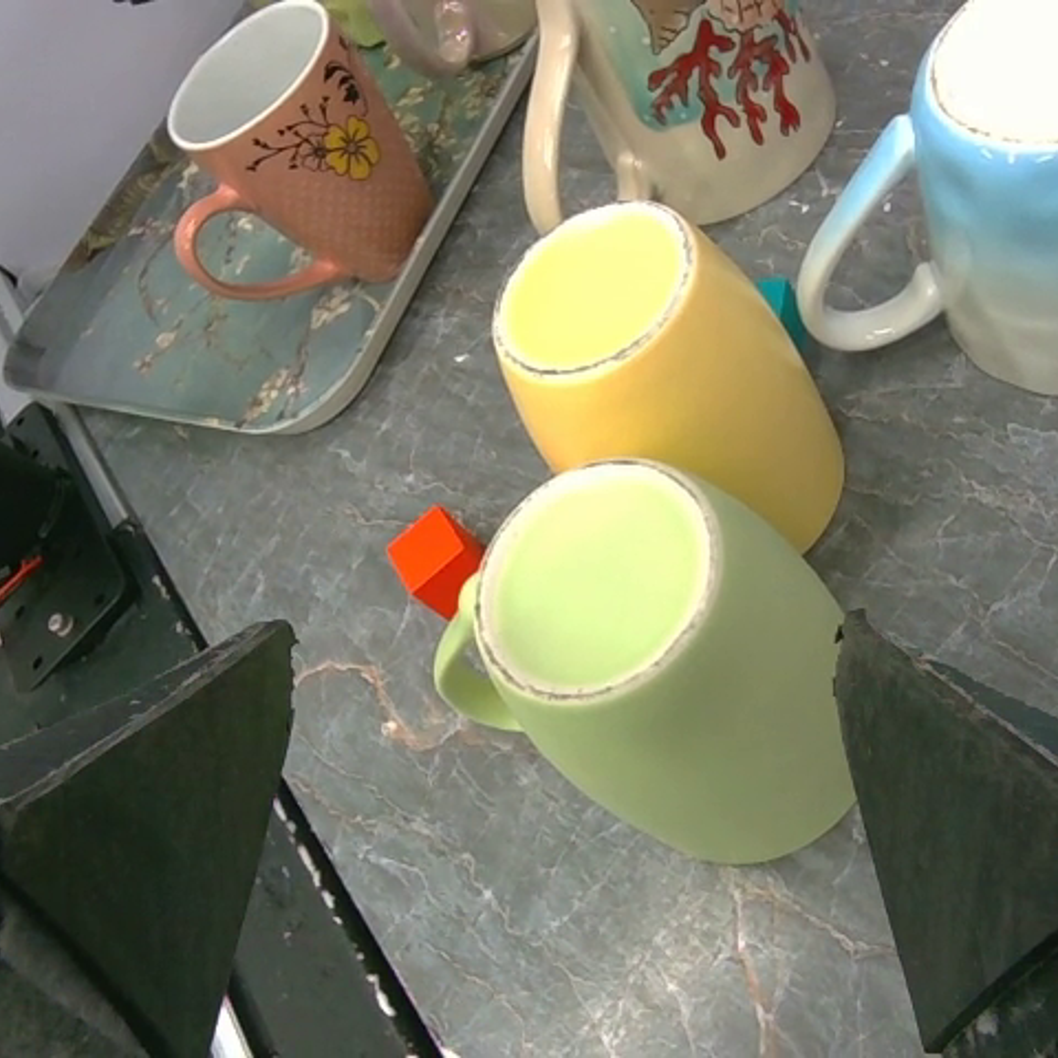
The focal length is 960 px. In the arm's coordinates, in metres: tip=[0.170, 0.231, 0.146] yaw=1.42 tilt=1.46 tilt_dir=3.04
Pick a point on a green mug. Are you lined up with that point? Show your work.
Green mug: pixel (644, 618)
Where the gripper would land, going straight down: (695, 754)
Error right in the picture ≈ 0.000 m
Error up in the picture ≈ 0.019 m
Picture right, in the arm's axes = (cos(yaw), sin(yaw)) = (cos(1.42), sin(1.42)) = (0.150, 0.989)
Picture up, in the arm's axes = (-sin(yaw), cos(yaw)) = (-0.989, 0.150)
Move = error right × picture right + error up × picture up = 0.000 × (0.150, 0.989) + 0.019 × (-0.989, 0.150) = (-0.019, 0.003) m
New position = tip + move = (0.170, 0.231) + (-0.019, 0.003) = (0.151, 0.234) m
Length of the move = √((-0.019)² + 0.003²) = 0.019 m
Lined up (within 0.02 m)? 0.019 < 0.02, so yes
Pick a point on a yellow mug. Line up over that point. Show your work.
Yellow mug: pixel (651, 369)
Where the gripper would land, going straight down: (695, 754)
Error right in the picture ≈ 0.003 m
Error up in the picture ≈ 0.086 m
Picture right, in the arm's axes = (cos(yaw), sin(yaw)) = (cos(1.42), sin(1.42)) = (0.150, 0.989)
Picture up, in the arm's axes = (-sin(yaw), cos(yaw)) = (-0.989, 0.150)
Move = error right × picture right + error up × picture up = 0.003 × (0.150, 0.989) + 0.086 × (-0.989, 0.150) = (-0.085, 0.016) m
New position = tip + move = (0.170, 0.231) + (-0.085, 0.016) = (0.085, 0.247) m
Length of the move = √((-0.085)² + 0.016²) = 0.086 m
Lined up before moving (within 0.02 m)? 0.086 ≥ 0.02, so no
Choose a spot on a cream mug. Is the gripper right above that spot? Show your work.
Cream mug: pixel (697, 76)
Where the gripper would land, going straight down: (695, 754)
Error right in the picture ≈ 0.015 m
Error up in the picture ≈ 0.241 m
Picture right, in the arm's axes = (cos(yaw), sin(yaw)) = (cos(1.42), sin(1.42)) = (0.150, 0.989)
Picture up, in the arm's axes = (-sin(yaw), cos(yaw)) = (-0.989, 0.150)
Move = error right × picture right + error up × picture up = 0.015 × (0.150, 0.989) + 0.241 × (-0.989, 0.150) = (-0.236, 0.051) m
New position = tip + move = (0.170, 0.231) + (-0.236, 0.051) = (-0.066, 0.282) m
Length of the move = √((-0.236)² + 0.051²) = 0.241 m
Lined up (within 0.02 m)? 0.241 ≥ 0.02, so no
